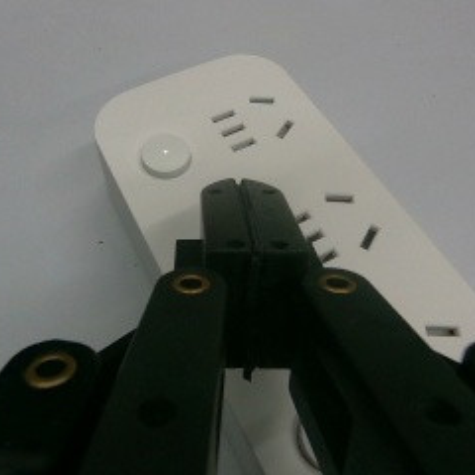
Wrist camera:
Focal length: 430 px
Input: Can I get the width of the round button at (165, 151)?
Output: Around 0.015 meters
Input: What's the camera's distance to the round button at (165, 151)?
Output: Around 0.128 meters
